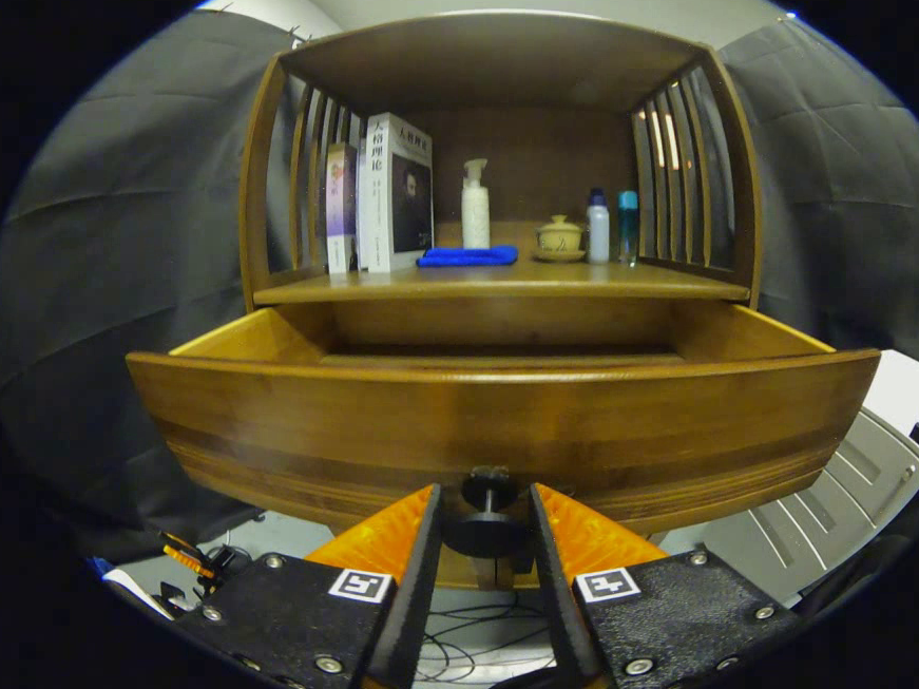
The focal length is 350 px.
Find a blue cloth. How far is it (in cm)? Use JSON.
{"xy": [444, 257], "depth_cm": 49.5}
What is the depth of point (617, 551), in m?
0.079
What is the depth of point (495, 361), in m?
0.440
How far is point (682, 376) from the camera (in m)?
0.125
